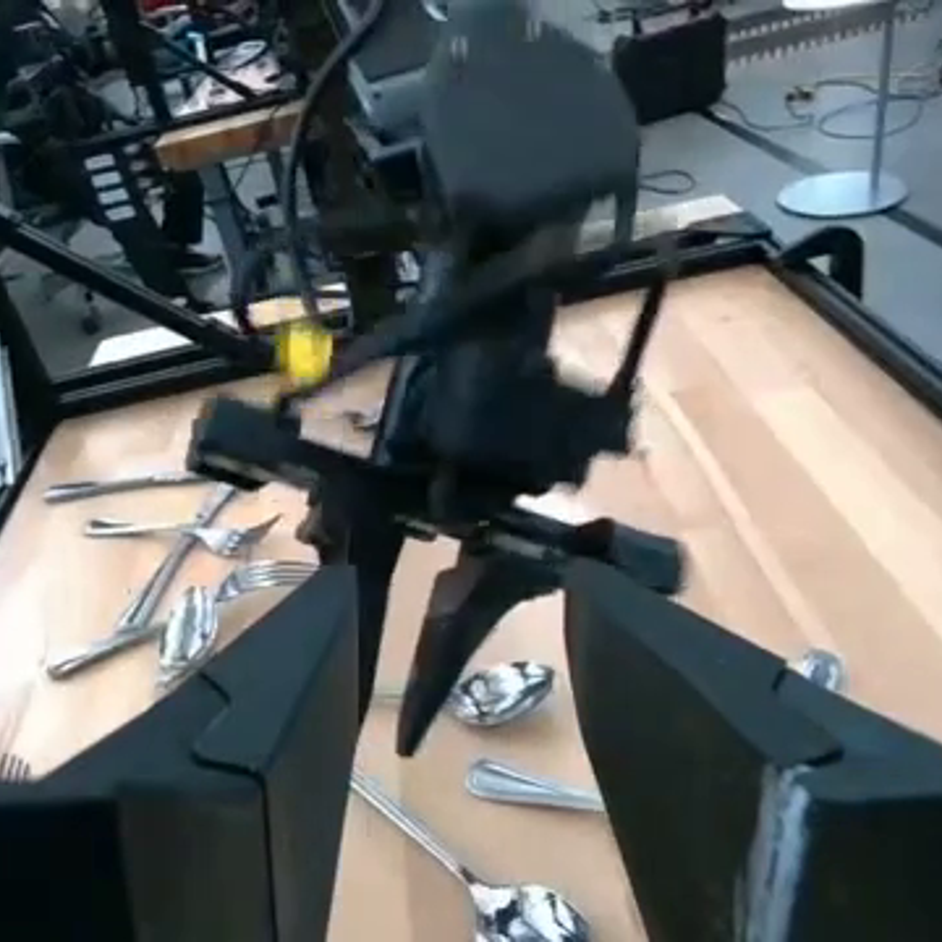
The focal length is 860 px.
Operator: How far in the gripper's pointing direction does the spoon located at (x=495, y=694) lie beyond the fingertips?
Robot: about 27.5 cm
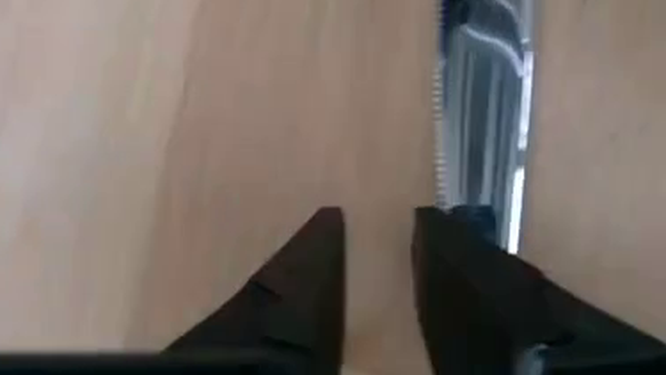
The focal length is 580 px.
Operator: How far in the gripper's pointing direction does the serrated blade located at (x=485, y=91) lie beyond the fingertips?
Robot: about 1.8 cm
